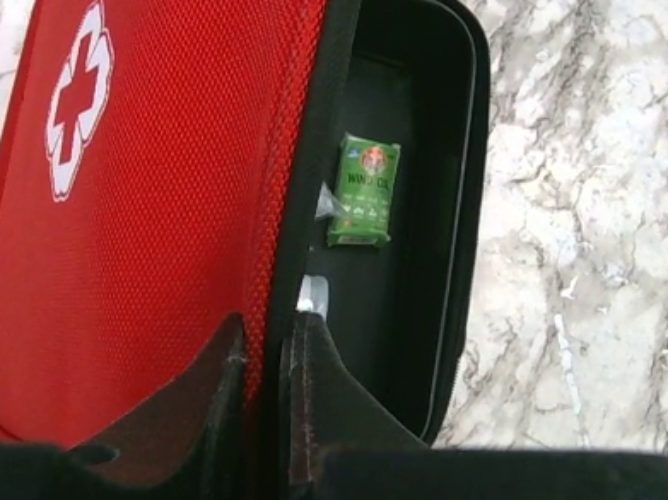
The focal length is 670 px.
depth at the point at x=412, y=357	36.4cm
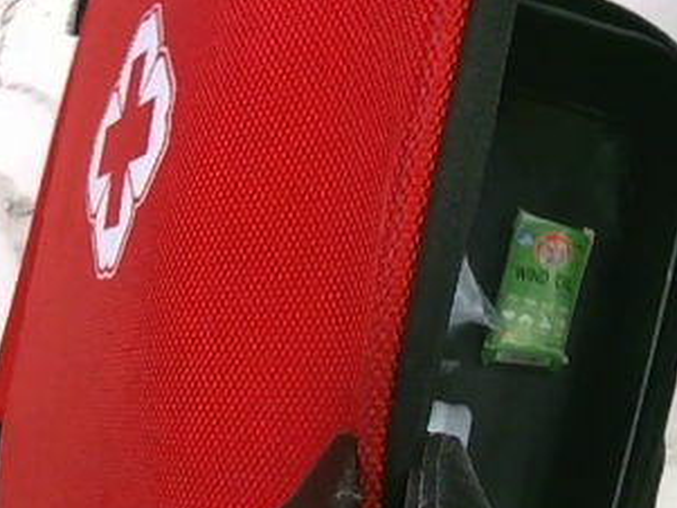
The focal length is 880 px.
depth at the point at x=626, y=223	36.9cm
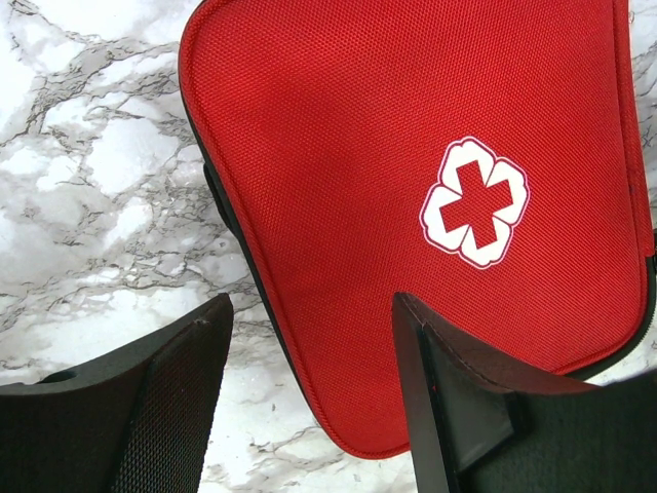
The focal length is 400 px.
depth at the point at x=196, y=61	16.9cm
